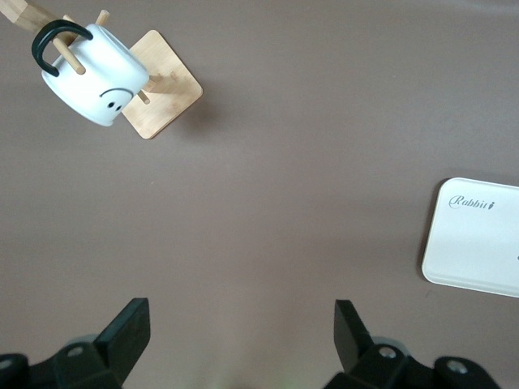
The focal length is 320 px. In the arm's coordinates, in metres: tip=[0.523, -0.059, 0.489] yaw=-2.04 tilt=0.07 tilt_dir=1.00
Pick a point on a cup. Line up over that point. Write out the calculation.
Cup: pixel (98, 93)
Spot straight below the gripper: (273, 208)
Offset right in the image ≈ -0.195 m
Offset up in the image ≈ 0.172 m
Image right, in the arm's axes = (cos(yaw), sin(yaw)) = (cos(-2.04), sin(-2.04)) = (-0.452, -0.892)
Image up, in the arm's axes = (-sin(yaw), cos(yaw)) = (0.892, -0.452)
Move = offset right · image right + offset up · image up = -0.195 · (-0.452, -0.892) + 0.172 · (0.892, -0.452) = (0.242, 0.096) m
Goal = tip + move = (0.523, -0.059) + (0.242, 0.096) = (0.765, 0.037) m
Distance to move = √(0.242² + 0.096²) = 0.260 m
Lined up before the move (within 0.02 m)? 0.260 ≥ 0.02, so no
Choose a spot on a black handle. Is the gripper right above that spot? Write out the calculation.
Black handle: pixel (58, 26)
Spot straight below the gripper: (273, 208)
Offset right in the image ≈ -0.211 m
Offset up in the image ≈ 0.232 m
Image right, in the arm's axes = (cos(yaw), sin(yaw)) = (cos(-2.04), sin(-2.04)) = (-0.452, -0.892)
Image up, in the arm's axes = (-sin(yaw), cos(yaw)) = (0.892, -0.452)
Move = offset right · image right + offset up · image up = -0.211 · (-0.452, -0.892) + 0.232 · (0.892, -0.452) = (0.302, 0.083) m
Goal = tip + move = (0.523, -0.059) + (0.302, 0.083) = (0.825, 0.024) m
Distance to move = √(0.302² + 0.083²) = 0.313 m
Lined up (within 0.02 m)? 0.313 ≥ 0.02, so no
